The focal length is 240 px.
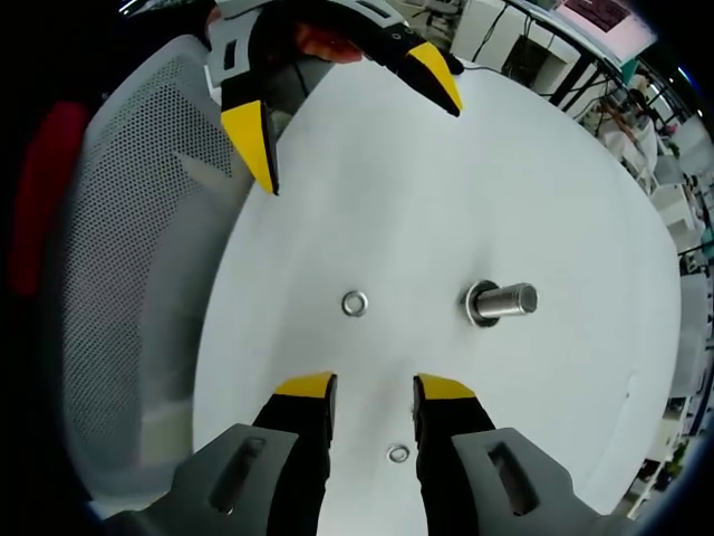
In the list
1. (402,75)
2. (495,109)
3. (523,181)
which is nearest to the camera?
(402,75)

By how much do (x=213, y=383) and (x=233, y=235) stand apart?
0.431 ft

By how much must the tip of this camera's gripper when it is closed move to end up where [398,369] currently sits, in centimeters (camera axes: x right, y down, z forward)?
(2.1, 1.0, 4.1)

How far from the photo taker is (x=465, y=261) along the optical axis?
0.601ft

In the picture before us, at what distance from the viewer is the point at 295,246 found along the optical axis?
0.182m

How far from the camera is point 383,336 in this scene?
0.559 ft

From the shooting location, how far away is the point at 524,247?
18.8 cm

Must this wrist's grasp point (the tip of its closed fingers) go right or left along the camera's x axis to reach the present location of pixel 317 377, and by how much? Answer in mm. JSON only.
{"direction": "left", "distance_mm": 26}

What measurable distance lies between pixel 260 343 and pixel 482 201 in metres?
0.228

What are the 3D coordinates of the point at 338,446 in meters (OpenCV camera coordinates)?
(-0.021, 0.138, 0.152)

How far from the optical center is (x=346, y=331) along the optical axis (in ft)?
0.560

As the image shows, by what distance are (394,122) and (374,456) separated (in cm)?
31.1

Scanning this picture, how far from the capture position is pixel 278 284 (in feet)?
0.576

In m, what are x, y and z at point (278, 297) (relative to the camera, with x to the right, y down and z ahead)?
(-0.067, 0.019, 0.174)

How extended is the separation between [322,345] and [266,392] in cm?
6.3

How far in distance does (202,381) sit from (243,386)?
4.5 cm

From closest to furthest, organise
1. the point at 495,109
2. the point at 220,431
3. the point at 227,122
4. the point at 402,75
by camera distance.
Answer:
1. the point at 227,122
2. the point at 402,75
3. the point at 220,431
4. the point at 495,109

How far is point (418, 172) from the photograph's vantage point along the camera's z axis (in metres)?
0.198

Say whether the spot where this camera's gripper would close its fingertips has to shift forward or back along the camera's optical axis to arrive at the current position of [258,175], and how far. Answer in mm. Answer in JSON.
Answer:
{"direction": "back", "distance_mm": 32}

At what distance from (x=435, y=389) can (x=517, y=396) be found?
0.147 metres

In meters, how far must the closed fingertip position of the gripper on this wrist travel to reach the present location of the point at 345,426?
0.067

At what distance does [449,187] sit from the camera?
0.196 metres

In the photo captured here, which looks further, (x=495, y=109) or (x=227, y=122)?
(x=495, y=109)

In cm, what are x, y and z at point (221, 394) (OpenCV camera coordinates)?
(-12.3, 10.4, 15.6)

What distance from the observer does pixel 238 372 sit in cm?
16.1

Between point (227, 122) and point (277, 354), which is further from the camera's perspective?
point (277, 354)

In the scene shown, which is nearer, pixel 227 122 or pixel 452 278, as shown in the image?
pixel 227 122
